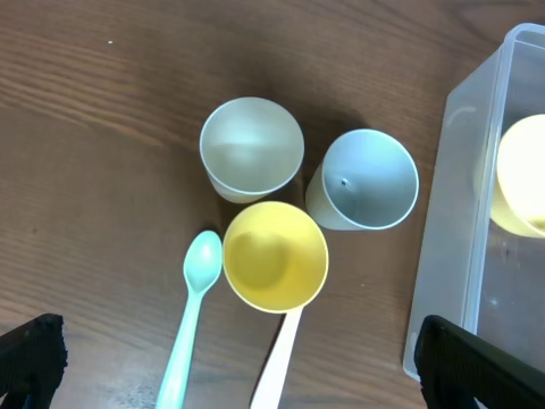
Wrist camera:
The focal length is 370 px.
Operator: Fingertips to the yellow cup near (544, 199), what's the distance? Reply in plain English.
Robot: 391 mm away.
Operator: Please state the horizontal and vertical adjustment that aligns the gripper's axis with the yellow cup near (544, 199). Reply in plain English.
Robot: It's 296 mm to the right and 76 mm down.
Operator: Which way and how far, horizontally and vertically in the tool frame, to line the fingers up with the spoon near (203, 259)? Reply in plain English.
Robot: The sideways and vertical offset from the gripper's axis to the spoon near (203, 259) is 27 mm to the left and 115 mm down.
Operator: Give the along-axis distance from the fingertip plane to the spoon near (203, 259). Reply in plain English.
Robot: Approximately 202 mm.
